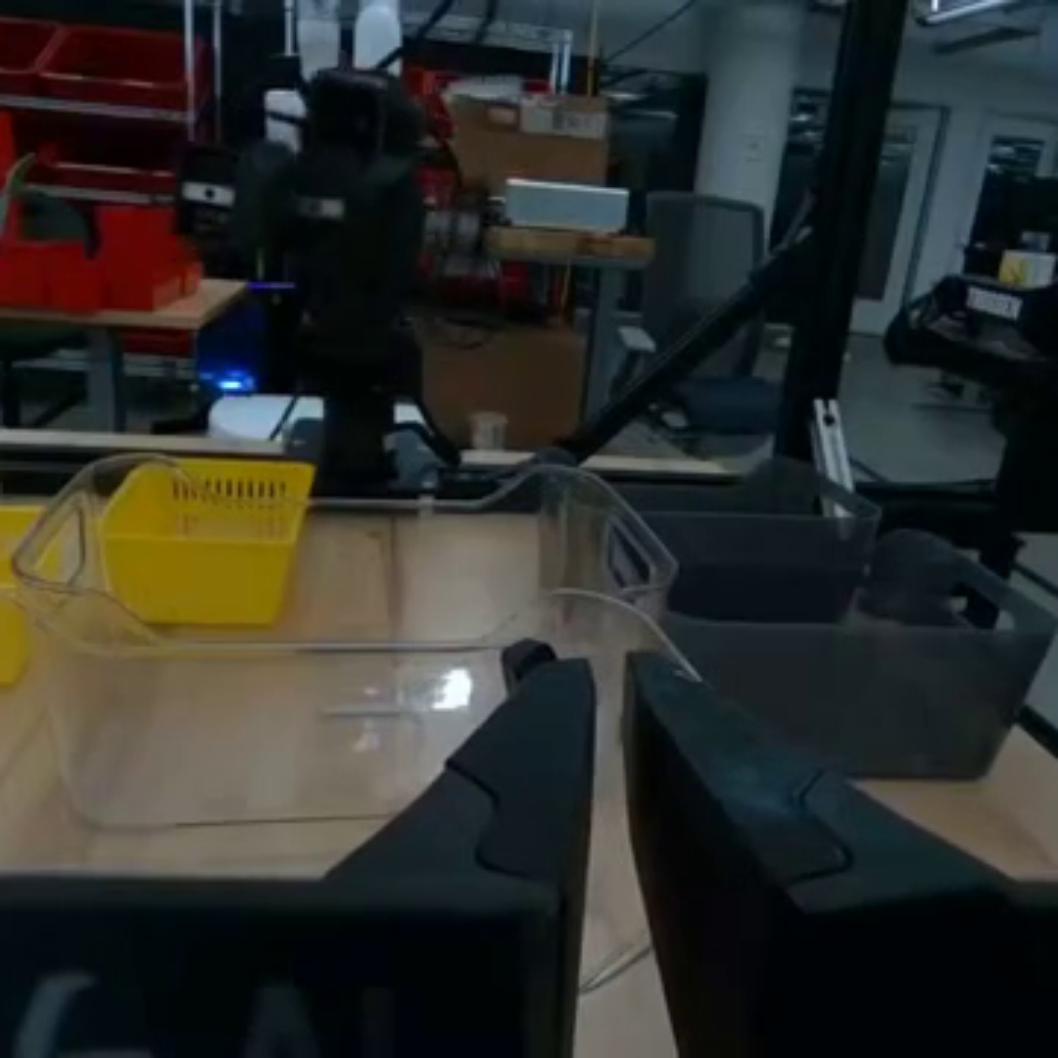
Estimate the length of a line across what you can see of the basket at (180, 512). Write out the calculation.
Physical size ≈ 10.4 cm
Opposite edges: (104, 543), (295, 543)
Size in the image = 295 − 104 = 191 px
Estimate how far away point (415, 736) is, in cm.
48.0
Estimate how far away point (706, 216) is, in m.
3.133
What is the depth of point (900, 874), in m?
0.059
